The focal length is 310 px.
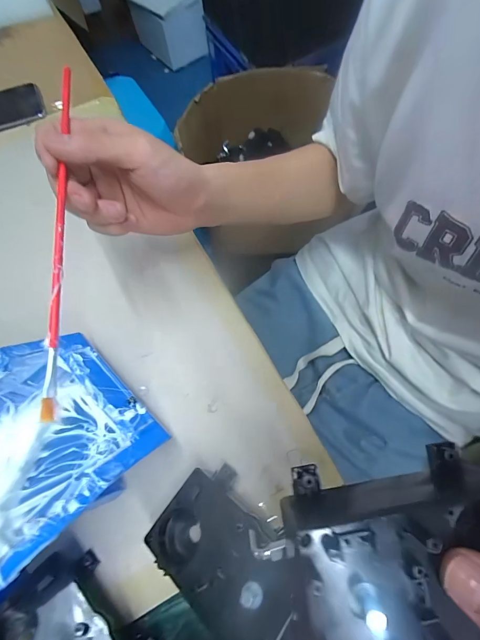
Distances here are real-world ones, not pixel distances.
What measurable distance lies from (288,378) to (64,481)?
11.88 inches

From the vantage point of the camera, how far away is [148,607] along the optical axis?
0.761ft

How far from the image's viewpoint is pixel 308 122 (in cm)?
98.8

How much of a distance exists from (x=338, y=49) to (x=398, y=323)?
3.633 ft

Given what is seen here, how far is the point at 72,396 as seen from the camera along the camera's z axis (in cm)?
28.0

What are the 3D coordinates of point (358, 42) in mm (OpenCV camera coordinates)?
(90, -209, 235)

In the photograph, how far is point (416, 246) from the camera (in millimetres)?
266

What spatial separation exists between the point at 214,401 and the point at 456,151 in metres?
0.26

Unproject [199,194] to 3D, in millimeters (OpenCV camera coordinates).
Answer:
(-33, -103, 257)

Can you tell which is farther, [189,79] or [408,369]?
[189,79]

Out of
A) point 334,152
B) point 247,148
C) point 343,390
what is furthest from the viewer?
point 247,148

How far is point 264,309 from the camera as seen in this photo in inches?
18.81

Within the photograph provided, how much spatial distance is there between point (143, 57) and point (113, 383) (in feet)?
7.05

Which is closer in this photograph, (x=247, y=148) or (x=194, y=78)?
(x=247, y=148)

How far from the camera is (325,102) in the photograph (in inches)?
36.68

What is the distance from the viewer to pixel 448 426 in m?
0.41

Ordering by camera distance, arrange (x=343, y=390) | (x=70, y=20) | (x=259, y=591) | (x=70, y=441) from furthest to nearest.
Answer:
1. (x=70, y=20)
2. (x=343, y=390)
3. (x=70, y=441)
4. (x=259, y=591)

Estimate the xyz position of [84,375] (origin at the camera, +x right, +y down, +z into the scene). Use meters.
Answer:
(-0.124, 0.044, 0.248)

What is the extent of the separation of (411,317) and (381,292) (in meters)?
0.05

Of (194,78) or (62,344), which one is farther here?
(194,78)

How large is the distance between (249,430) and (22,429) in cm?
18.8

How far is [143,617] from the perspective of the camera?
8.98 inches

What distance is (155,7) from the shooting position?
157.0cm
